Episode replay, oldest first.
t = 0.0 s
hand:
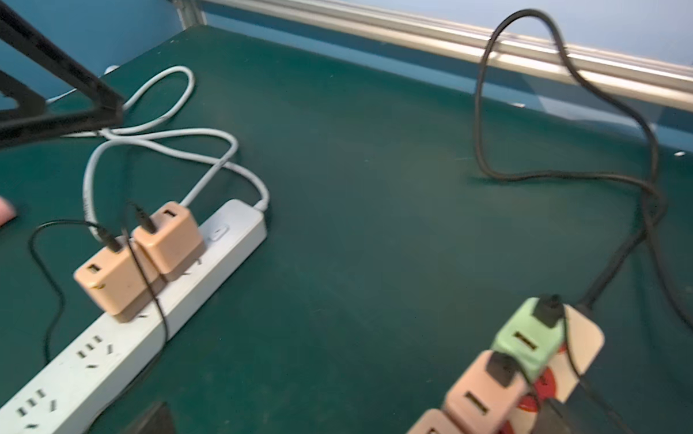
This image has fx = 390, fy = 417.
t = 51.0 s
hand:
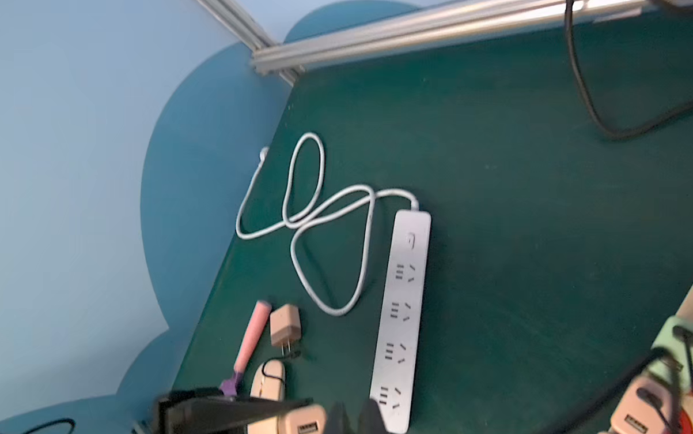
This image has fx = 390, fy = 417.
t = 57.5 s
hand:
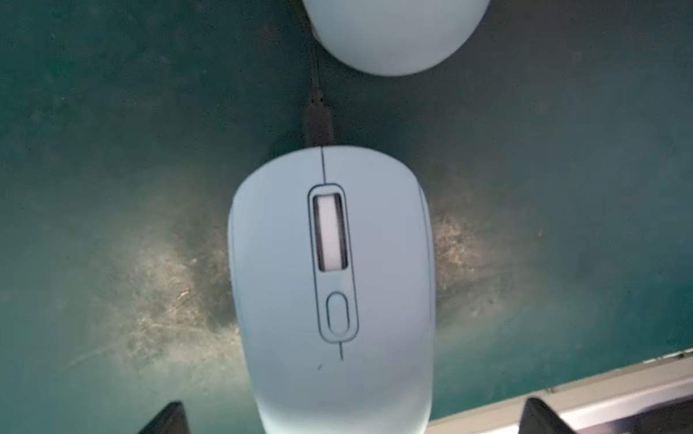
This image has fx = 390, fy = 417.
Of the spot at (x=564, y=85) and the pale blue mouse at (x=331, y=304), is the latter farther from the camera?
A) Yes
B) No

B)

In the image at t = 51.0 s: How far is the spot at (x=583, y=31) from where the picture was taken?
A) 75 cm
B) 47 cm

B)

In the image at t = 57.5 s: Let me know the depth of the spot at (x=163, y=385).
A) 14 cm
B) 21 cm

A)

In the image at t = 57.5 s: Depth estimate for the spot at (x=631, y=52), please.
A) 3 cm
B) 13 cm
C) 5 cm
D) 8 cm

B)

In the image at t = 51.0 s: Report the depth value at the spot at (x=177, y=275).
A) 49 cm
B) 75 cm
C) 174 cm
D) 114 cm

B)

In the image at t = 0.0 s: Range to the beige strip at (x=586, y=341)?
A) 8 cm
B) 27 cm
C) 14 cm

B)

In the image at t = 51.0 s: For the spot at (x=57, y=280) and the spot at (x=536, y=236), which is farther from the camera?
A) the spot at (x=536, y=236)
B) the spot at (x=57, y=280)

B)

